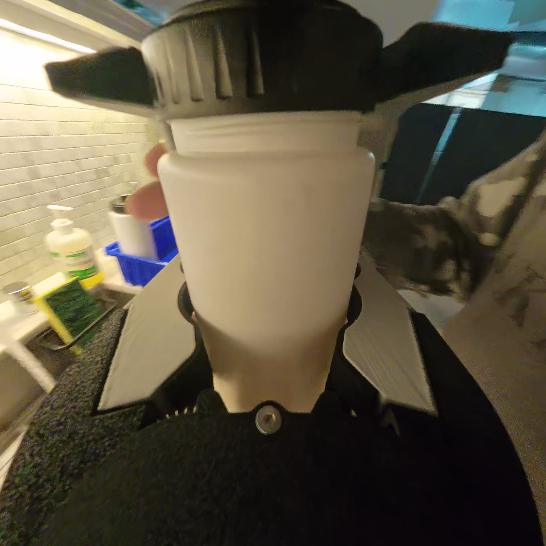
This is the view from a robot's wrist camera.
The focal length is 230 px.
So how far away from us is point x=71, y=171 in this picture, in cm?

Estimated at 58.8 cm.

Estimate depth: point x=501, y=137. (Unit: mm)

Estimated at 3452 mm.

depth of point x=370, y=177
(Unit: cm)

6.3 cm from the camera.

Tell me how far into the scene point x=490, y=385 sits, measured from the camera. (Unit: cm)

That's 18.3 cm.

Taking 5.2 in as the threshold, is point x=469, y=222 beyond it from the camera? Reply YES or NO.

YES

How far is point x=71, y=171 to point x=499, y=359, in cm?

It's about 87.3 cm.

